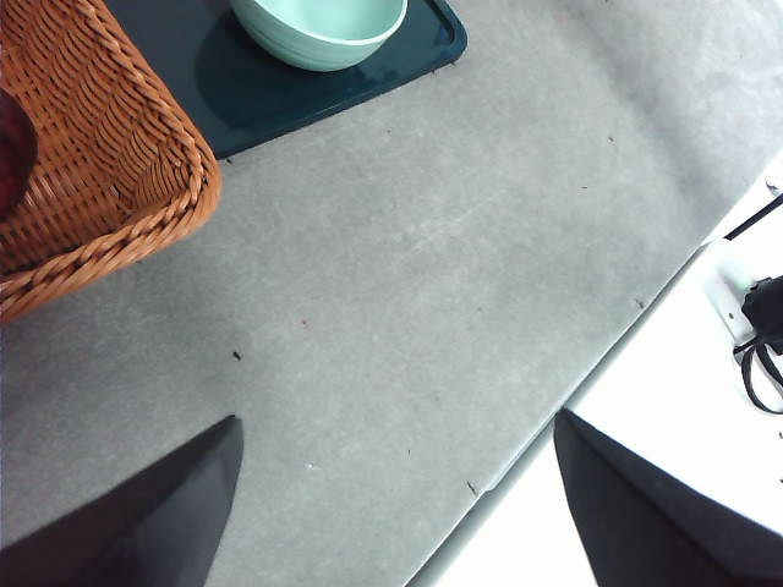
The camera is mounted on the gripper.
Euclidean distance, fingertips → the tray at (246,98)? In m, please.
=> 0.302 m
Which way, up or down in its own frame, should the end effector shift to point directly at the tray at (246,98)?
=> up
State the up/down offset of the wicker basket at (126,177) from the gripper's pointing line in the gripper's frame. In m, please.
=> up by 0.026 m
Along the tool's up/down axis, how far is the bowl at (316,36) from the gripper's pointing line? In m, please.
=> up by 0.099 m
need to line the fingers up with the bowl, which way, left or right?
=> left
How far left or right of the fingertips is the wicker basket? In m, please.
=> left by 0.144 m
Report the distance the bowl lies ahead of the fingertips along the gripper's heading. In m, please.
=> 0.268 m
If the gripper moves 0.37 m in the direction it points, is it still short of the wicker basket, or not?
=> no
